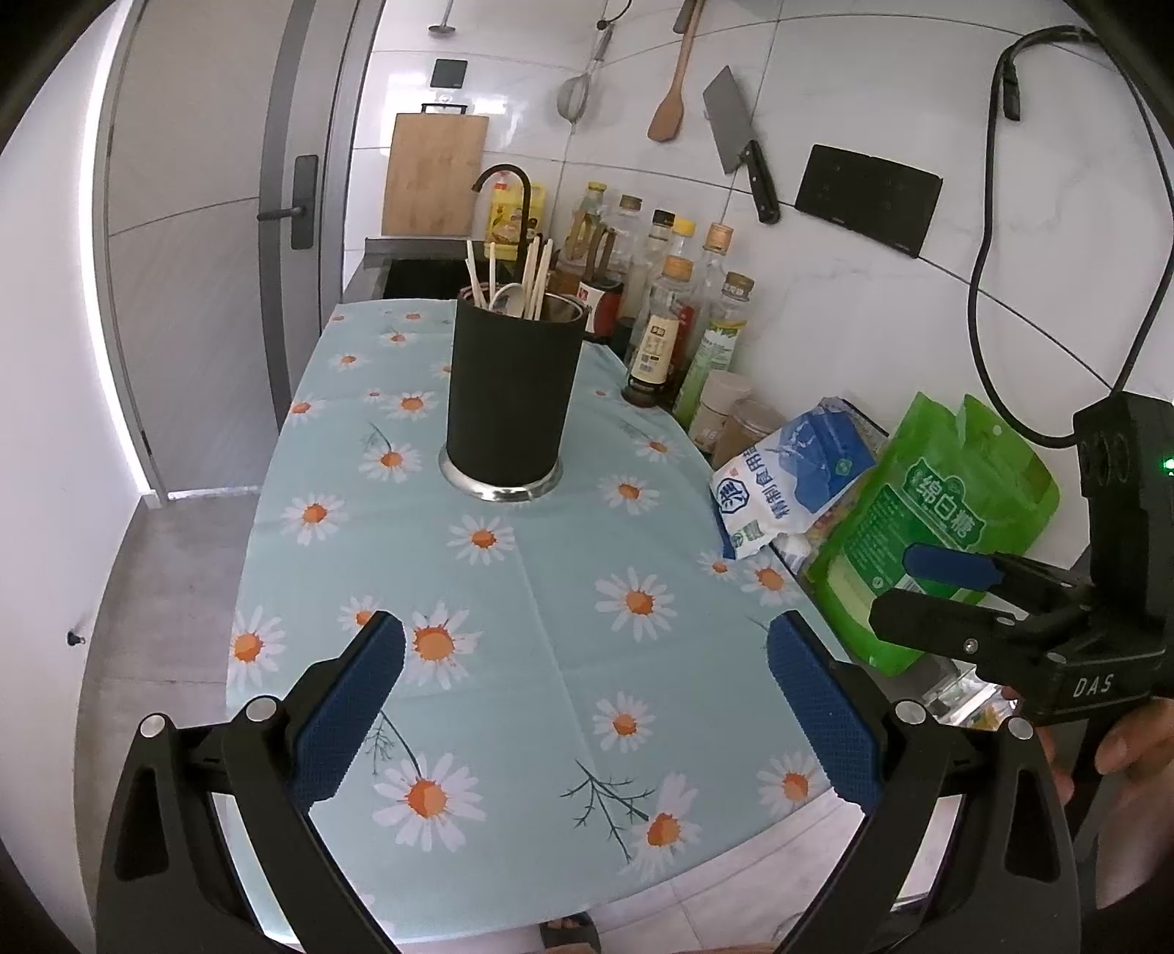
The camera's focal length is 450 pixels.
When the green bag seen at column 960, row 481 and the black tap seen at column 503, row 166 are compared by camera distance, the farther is the black tap.
